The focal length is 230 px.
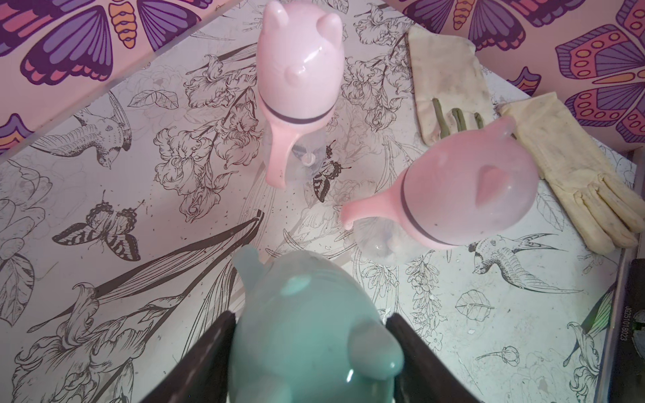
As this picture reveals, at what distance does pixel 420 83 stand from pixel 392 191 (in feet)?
0.969

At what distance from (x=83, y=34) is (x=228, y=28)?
0.635 ft

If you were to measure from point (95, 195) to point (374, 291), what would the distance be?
0.353m

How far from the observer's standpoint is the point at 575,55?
14.32 inches

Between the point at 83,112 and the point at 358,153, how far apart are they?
382mm

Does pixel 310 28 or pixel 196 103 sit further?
pixel 196 103

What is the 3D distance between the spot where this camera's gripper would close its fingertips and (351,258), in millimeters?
195

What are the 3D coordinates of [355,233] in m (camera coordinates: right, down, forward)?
(0.057, 0.043, 0.294)

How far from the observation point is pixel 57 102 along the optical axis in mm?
309

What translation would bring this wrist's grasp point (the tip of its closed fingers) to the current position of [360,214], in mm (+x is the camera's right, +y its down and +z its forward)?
(42, -37, 100)

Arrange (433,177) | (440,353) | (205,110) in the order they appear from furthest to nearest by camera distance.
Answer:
1. (205,110)
2. (440,353)
3. (433,177)

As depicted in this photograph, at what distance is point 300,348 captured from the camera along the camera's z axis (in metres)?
0.067

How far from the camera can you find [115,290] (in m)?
0.243

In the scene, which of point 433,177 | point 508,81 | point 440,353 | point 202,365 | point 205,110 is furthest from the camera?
point 508,81

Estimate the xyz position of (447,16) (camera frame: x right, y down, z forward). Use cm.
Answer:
(26.3, -32.8, 43.6)

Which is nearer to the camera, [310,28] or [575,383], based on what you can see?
[310,28]

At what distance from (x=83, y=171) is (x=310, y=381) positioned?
36.5 centimetres

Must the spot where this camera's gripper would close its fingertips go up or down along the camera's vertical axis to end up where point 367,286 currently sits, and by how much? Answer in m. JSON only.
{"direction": "down", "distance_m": 0.050}

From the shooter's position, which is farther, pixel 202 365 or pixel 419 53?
pixel 419 53

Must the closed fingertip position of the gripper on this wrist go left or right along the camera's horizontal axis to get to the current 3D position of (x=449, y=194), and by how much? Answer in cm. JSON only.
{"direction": "right", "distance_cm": 8.1}

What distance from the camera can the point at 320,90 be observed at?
0.532ft

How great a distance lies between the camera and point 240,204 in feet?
0.948

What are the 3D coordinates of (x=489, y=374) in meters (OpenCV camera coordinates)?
(0.204, 0.190, 0.258)

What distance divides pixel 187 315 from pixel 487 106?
1.698 ft

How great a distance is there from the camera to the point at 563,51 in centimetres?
36.9

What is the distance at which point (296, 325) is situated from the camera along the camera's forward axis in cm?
7.1

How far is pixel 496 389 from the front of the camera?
25.4cm
